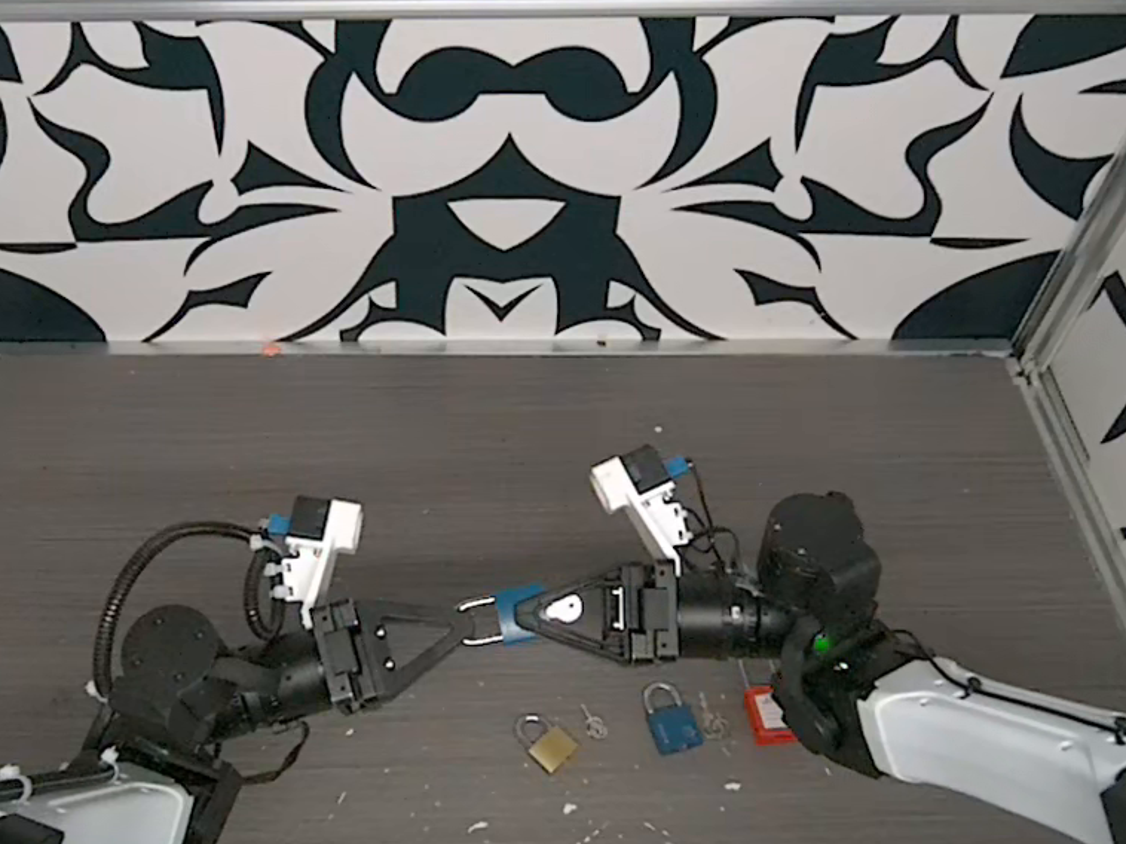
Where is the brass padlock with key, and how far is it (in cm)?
(548, 746), 94.7 cm
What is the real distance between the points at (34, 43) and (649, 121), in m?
0.568
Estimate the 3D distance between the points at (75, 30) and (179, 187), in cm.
18.7
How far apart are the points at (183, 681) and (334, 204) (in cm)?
63.2
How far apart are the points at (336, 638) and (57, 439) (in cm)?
63.1
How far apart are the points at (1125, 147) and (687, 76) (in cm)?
43.6
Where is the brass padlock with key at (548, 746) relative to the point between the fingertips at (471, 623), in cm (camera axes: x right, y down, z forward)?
6.8, 13.0, 19.0
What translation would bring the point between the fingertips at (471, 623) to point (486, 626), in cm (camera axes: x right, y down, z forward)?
1.0, 0.2, -0.2
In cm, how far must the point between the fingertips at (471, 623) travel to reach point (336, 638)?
10.0
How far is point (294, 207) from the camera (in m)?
1.139
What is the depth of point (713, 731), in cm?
95.4
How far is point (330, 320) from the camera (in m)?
1.265
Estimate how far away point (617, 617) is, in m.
0.738
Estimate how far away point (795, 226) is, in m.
1.183
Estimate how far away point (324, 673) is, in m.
0.697
